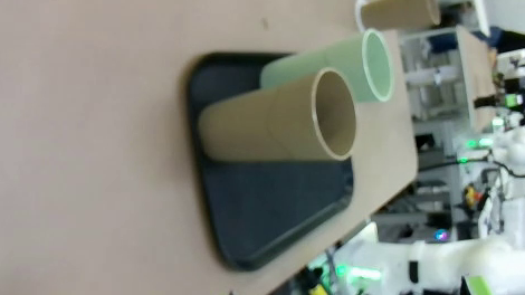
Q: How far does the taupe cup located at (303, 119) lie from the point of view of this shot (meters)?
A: approx. 0.348 meters
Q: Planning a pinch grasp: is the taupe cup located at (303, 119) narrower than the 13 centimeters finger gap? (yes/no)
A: yes
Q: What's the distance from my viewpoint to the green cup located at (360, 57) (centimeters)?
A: approx. 44.8 centimeters
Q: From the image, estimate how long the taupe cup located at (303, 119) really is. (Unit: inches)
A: approx. 6.6 inches
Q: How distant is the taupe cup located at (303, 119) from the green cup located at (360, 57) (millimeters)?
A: approx. 138 millimeters
